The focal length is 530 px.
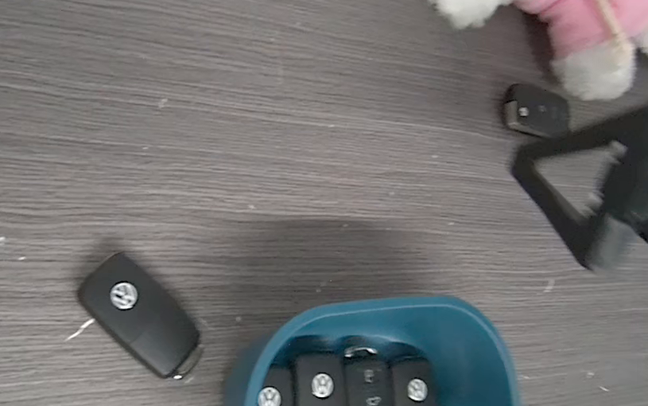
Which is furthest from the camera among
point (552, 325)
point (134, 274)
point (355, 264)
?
point (552, 325)

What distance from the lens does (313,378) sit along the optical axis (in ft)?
0.957

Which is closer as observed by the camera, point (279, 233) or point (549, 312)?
point (279, 233)

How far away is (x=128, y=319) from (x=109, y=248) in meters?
0.041

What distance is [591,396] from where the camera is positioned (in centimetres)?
44.0

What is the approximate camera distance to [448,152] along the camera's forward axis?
421 millimetres

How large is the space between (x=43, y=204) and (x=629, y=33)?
0.465 m

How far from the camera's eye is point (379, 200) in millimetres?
377

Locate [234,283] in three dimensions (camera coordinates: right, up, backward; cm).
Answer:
(-5.3, -4.5, -30.6)

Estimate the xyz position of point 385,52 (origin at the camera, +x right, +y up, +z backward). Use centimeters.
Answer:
(4.1, 10.0, -41.1)

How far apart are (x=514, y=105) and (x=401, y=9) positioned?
112 mm

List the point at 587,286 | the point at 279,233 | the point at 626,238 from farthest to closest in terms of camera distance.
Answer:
the point at 587,286
the point at 279,233
the point at 626,238

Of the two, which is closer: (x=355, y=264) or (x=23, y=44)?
(x=23, y=44)

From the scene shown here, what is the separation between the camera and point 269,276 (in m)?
0.320

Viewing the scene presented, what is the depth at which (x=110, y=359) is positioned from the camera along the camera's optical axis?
259 millimetres

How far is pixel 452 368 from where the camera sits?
32.5 centimetres

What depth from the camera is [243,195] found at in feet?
1.059

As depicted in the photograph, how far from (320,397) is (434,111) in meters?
0.226

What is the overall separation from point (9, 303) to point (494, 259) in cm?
33.2

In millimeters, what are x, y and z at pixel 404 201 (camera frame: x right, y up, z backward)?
(54, -1, -388)

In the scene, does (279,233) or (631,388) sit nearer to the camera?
(279,233)

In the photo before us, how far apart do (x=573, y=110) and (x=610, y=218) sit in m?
0.306

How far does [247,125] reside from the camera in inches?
13.24
